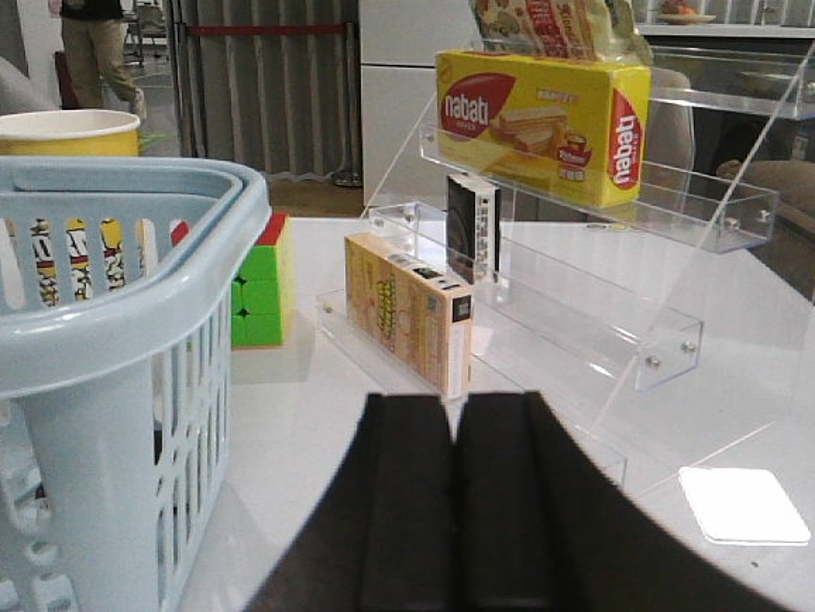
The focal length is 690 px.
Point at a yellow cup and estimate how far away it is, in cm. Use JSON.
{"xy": [71, 138], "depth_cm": 51.3}
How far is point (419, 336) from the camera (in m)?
0.51
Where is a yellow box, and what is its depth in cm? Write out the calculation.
Pixel: (553, 126)
Endpoints: (534, 190), (545, 58)
Apparent size = √((545 − 534)² + (190 − 58)²) = 132 px
Actual size ≈ 9.3 cm
Distance = focal length × actual size ÷ apparent size = 690 × 9.3 ÷ 132 = 48.6 cm
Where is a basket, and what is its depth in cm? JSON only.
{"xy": [112, 333], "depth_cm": 20.7}
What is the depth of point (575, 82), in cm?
45.5
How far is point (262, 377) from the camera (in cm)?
53.4
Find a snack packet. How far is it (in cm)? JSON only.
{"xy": [560, 4], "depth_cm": 49.7}
